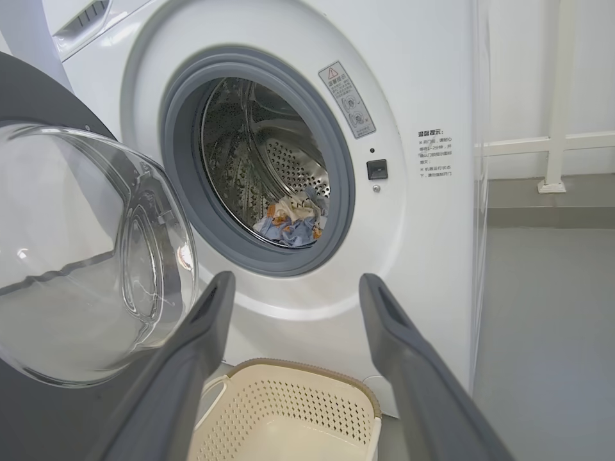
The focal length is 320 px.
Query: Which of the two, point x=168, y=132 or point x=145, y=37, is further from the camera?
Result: point x=168, y=132
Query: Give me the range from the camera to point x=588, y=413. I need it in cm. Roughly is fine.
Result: 50 centimetres
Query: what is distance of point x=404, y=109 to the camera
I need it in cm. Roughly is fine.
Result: 30 centimetres
